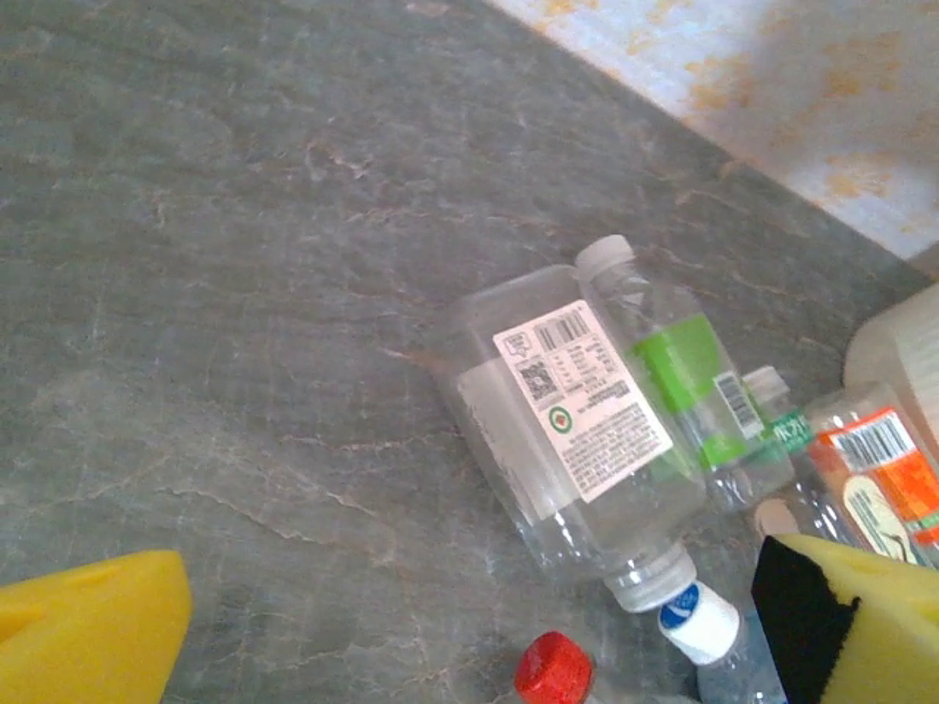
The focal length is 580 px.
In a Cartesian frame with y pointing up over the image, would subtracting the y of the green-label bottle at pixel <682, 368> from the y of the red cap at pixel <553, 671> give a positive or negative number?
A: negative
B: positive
A
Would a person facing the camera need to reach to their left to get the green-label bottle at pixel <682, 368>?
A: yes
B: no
A
